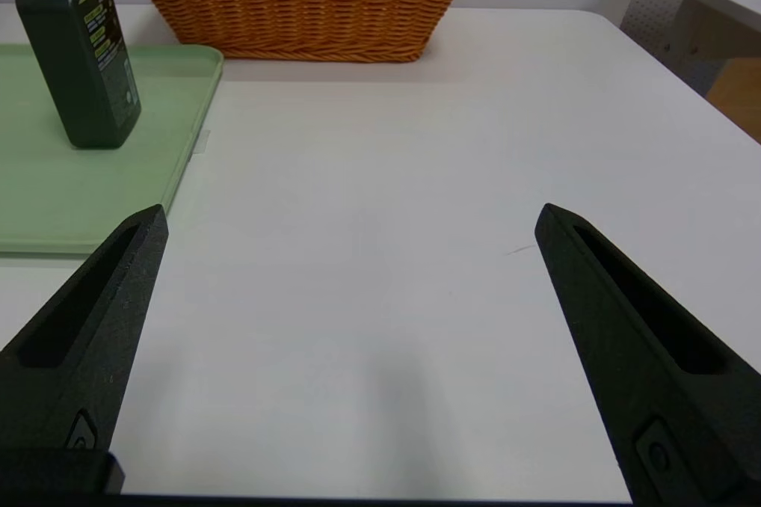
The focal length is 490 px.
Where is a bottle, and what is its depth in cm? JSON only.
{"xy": [66, 1], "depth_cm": 26.8}
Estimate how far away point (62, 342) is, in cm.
7.8
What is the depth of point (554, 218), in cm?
11.2
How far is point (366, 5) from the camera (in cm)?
39.8
